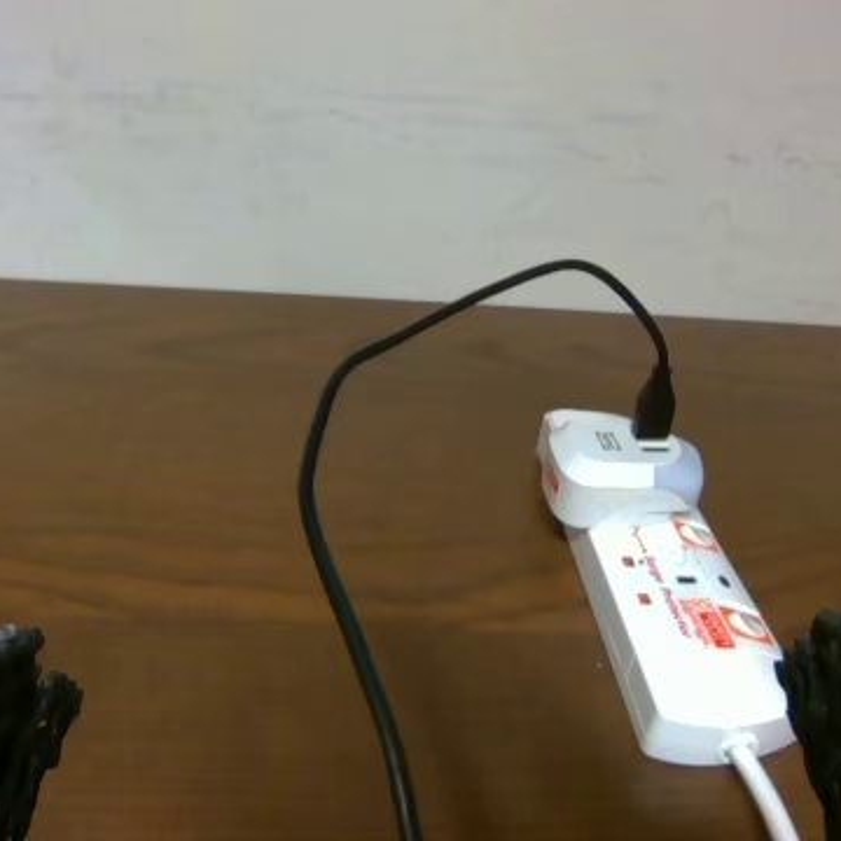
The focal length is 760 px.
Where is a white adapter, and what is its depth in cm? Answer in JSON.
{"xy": [687, 634], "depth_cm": 29.3}
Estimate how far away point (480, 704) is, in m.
0.288
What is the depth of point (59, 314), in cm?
55.6
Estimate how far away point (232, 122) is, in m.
0.546
